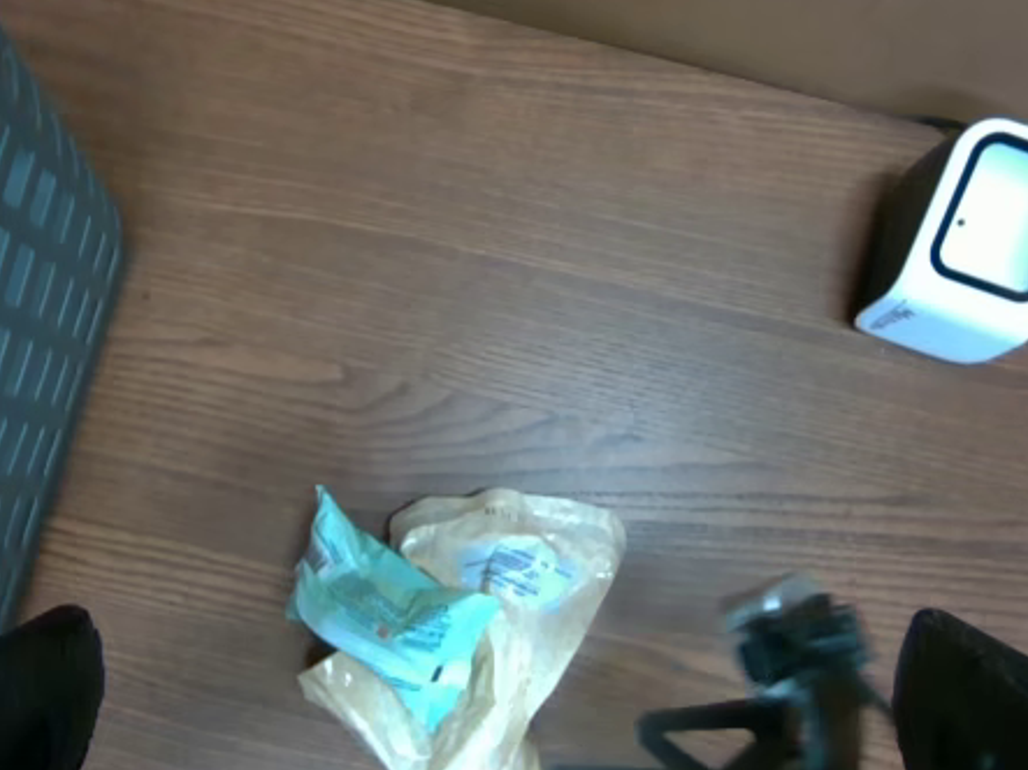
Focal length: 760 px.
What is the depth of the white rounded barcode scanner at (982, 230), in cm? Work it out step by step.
Physical span ≈ 13.9 cm
Edges: (935, 356), (1021, 126)
Apparent span = √((1021 − 935)² + (356 − 126)²) = 246 px
Distance = focal length × physical span ÷ apparent span = 760 × 13.9 ÷ 246 = 42.9 cm
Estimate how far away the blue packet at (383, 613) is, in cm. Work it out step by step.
Physical span ≈ 10.2 cm
Edges: (302, 561), (470, 669)
Apparent span = √((470 − 302)² + (669 − 561)²) = 200 px
Distance = focal length × physical span ÷ apparent span = 760 × 10.2 ÷ 200 = 38.8 cm
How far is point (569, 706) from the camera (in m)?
0.44
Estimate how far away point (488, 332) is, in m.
0.47
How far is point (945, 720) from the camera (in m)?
0.08
